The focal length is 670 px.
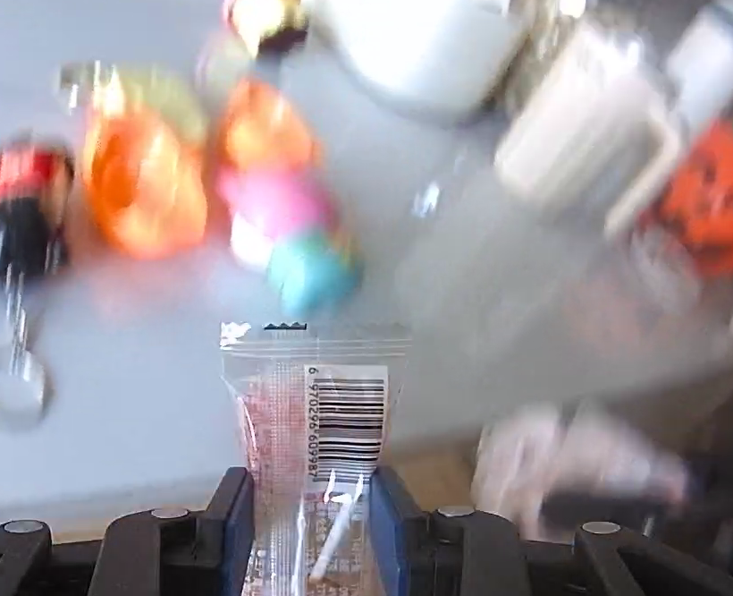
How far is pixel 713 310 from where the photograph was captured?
58.6cm

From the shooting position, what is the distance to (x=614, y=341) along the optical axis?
0.420 metres

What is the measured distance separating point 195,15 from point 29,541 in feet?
1.404

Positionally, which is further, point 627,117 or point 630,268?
point 630,268

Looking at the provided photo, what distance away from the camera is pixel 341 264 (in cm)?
27.0

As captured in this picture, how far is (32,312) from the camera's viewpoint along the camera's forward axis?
0.206m

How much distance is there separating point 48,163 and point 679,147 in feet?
1.251

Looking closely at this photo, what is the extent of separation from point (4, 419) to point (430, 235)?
25.9 centimetres

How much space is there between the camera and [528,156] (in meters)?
0.470

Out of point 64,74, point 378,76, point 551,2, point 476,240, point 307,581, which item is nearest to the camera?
point 307,581

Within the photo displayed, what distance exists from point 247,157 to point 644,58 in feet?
1.067

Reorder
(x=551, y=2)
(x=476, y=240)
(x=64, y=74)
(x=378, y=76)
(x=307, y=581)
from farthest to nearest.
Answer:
(x=551, y=2) > (x=378, y=76) > (x=476, y=240) > (x=64, y=74) > (x=307, y=581)

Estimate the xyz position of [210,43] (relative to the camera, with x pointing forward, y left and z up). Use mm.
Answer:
(411, 100, 168)

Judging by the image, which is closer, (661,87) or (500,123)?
(661,87)

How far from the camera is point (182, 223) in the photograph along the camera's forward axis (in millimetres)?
248

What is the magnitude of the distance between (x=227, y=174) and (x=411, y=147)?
19.9 centimetres

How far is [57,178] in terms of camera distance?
22.7 centimetres

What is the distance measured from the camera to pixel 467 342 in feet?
1.073

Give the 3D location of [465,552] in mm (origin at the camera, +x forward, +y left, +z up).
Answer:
(91, -15, -36)

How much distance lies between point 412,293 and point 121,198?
0.494 ft

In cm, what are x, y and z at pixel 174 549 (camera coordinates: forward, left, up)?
(9.3, 2.8, -3.8)

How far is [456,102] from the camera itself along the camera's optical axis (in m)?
0.493

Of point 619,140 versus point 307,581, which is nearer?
point 307,581
